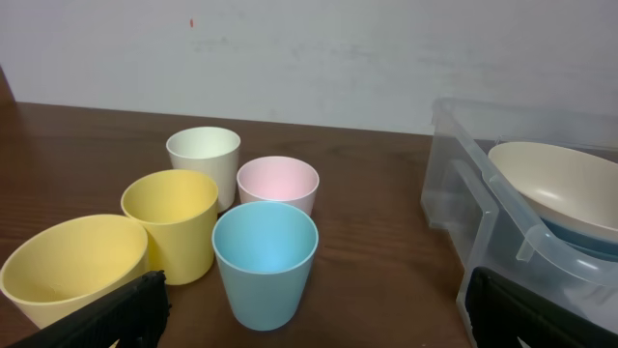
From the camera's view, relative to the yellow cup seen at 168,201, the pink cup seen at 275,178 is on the right.
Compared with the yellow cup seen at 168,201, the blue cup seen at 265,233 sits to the right in the photo.
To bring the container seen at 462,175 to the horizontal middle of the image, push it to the left.
